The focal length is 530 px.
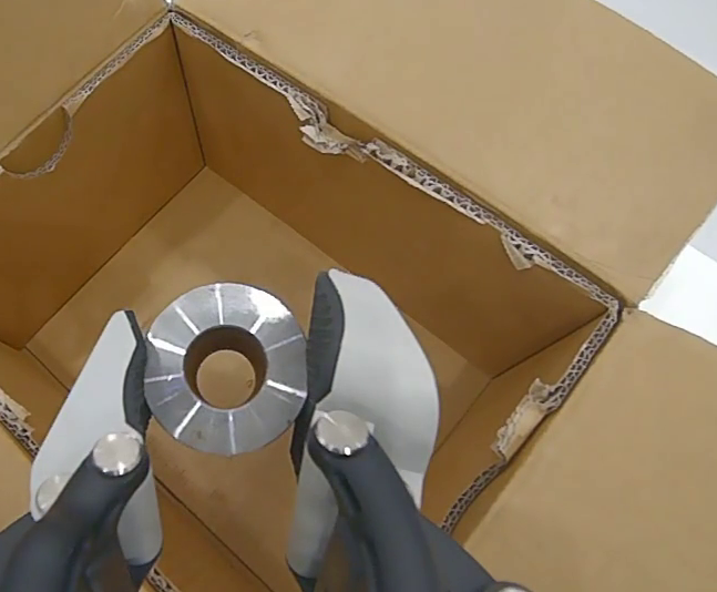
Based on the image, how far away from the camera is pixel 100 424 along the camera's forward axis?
0.292 ft

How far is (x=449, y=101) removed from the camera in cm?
29.0

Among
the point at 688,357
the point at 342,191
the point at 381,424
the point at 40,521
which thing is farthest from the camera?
the point at 342,191

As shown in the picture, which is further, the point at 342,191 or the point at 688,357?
the point at 342,191

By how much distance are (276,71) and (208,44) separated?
4.8cm

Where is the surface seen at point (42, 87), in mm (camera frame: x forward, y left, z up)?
(269, 175, 116)

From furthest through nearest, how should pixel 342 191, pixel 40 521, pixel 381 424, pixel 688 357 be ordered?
pixel 342 191 → pixel 688 357 → pixel 381 424 → pixel 40 521

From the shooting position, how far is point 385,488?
7.7cm

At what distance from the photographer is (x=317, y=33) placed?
299 millimetres

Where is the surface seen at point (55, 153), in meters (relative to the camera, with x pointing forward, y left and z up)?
(0.296, 0.183, 0.085)

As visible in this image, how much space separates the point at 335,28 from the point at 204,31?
0.080m

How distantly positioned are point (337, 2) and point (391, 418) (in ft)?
0.929

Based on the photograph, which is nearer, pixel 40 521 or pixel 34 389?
pixel 40 521

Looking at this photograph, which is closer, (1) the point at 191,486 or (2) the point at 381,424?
(2) the point at 381,424

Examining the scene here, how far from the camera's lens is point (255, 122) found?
0.342 metres

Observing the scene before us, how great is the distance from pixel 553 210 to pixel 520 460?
11.9 cm

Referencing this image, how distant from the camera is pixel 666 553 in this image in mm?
226

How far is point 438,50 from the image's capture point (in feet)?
0.972

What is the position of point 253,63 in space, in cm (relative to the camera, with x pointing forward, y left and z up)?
(30.3, 6.1, 13.3)

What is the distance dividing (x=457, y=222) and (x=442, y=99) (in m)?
0.065

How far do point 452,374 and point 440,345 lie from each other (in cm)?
2.3

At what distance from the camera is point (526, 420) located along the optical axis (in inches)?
10.08

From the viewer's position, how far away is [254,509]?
356mm
